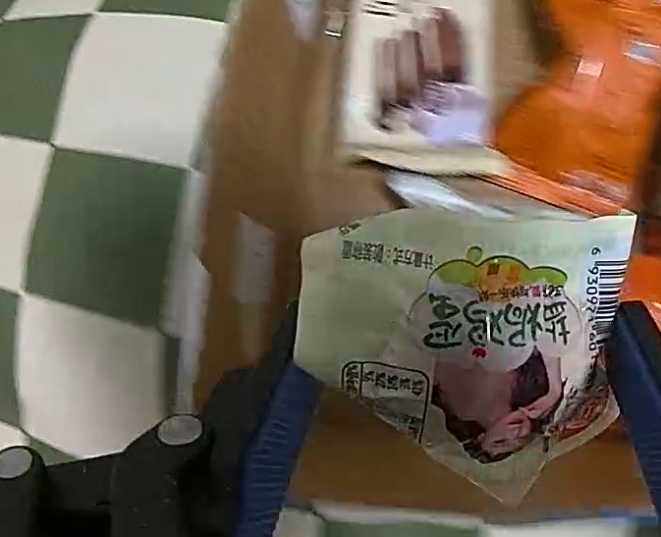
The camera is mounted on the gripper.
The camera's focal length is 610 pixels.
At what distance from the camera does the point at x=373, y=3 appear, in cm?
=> ~25.0 cm
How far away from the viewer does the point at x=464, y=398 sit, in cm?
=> ~10.9 cm
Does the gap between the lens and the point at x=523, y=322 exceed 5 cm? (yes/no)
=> yes
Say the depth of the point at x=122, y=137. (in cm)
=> ~27.8 cm
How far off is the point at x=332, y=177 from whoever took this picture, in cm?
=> ~27.6 cm
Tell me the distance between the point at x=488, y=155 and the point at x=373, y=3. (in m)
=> ~0.087 m
